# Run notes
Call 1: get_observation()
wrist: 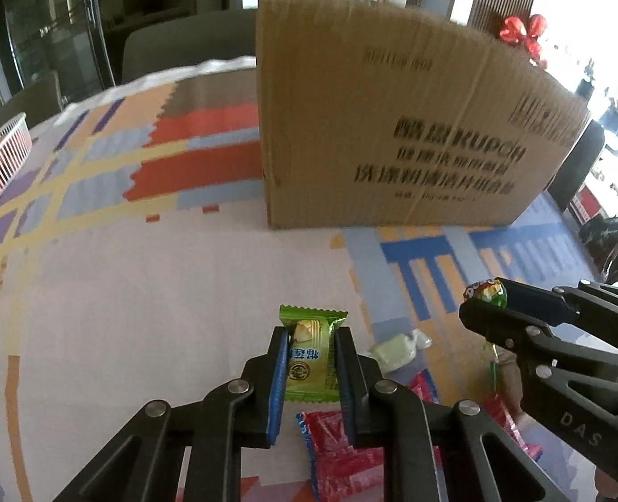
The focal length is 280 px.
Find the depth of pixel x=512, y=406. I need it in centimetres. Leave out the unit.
11.1

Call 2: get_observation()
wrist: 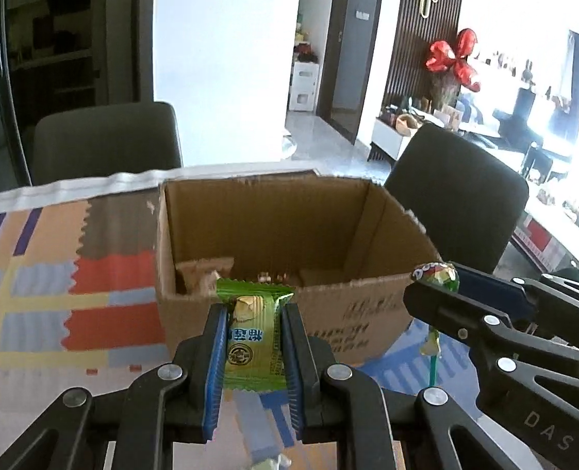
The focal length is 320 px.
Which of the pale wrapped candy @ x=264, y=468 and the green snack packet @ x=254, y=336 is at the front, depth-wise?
green snack packet

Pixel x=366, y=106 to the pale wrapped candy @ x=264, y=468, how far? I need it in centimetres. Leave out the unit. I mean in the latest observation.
274.8

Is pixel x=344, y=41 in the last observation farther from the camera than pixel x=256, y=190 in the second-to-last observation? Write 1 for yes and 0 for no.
1

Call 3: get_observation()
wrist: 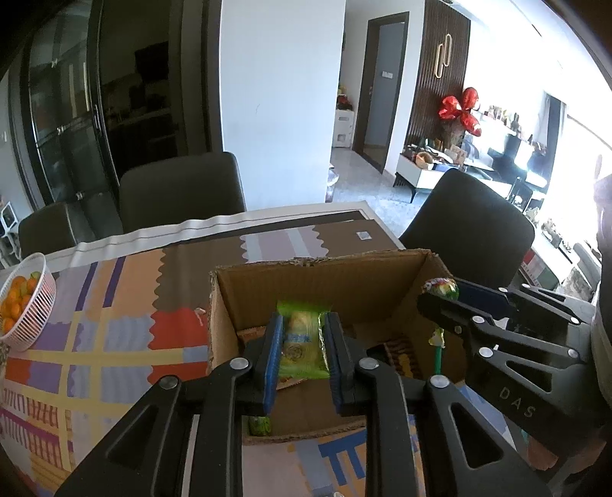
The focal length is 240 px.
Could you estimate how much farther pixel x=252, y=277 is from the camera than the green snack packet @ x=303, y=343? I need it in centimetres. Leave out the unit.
9.8

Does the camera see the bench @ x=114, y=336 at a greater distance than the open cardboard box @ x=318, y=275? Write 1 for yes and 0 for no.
1

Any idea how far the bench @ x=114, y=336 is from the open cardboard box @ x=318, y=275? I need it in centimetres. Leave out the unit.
33.9

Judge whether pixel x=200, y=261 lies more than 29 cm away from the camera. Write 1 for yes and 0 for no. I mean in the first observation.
0

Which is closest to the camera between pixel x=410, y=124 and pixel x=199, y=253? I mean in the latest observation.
pixel x=199, y=253

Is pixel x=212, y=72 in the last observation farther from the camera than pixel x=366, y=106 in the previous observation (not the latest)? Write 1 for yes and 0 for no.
0

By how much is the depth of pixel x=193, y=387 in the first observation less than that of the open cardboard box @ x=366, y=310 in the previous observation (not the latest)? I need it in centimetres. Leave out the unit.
11.3

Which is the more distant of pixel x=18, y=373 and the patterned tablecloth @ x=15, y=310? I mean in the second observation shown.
patterned tablecloth @ x=15, y=310

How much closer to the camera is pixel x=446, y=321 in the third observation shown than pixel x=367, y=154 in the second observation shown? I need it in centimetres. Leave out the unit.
251.7

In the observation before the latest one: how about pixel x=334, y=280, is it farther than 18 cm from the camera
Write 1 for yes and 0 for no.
1

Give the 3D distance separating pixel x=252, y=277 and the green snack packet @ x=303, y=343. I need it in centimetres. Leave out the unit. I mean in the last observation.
11.1

